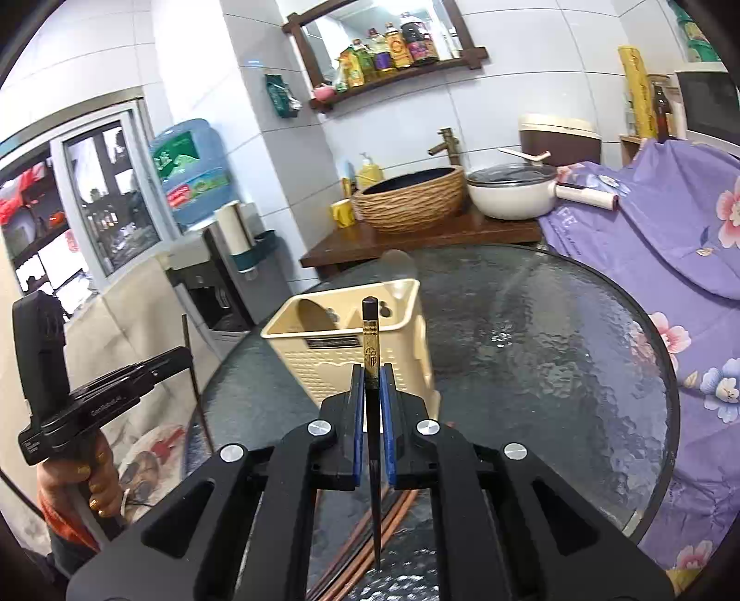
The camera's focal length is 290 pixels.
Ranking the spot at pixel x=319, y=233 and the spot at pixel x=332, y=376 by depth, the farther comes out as the spot at pixel x=319, y=233.
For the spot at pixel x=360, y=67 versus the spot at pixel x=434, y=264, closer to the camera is the spot at pixel x=434, y=264.
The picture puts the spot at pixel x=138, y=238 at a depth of 902 mm.
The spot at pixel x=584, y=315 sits 338 mm from the camera.
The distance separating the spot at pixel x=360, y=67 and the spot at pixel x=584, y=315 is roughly 1118 mm.
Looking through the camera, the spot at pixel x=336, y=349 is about 236 mm away.
